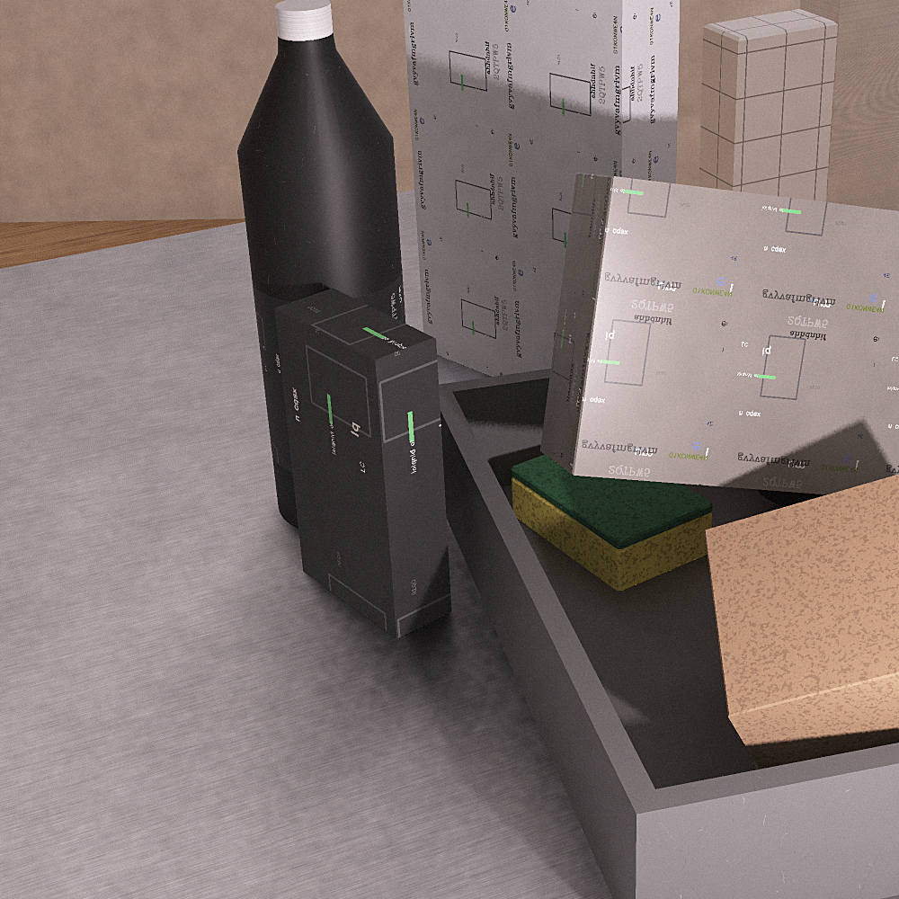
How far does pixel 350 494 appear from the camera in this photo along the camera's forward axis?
0.88 metres

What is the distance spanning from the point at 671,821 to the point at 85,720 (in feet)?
1.10

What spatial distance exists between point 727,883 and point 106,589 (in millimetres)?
428

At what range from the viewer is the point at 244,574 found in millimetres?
957

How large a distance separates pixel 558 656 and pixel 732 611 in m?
0.08

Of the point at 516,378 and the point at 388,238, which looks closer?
the point at 388,238

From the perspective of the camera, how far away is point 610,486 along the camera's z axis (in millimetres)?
951

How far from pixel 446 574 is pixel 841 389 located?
0.23 m

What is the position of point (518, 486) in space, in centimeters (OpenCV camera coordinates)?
(4.1, 2.2, 97.5)

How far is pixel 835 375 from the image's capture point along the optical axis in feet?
2.74

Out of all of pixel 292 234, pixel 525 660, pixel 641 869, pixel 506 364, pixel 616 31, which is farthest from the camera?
pixel 506 364

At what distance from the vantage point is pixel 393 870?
28.98 inches

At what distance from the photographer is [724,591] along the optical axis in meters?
0.75

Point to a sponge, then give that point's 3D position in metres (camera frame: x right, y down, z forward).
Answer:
[612, 520], at (0.092, 0.040, 0.918)

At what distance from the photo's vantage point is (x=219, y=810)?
77.7 cm

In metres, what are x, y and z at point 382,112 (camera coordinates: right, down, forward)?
(-0.153, -0.770, 3.721)

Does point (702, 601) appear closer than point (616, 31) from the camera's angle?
Yes

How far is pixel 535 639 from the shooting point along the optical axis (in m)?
0.80
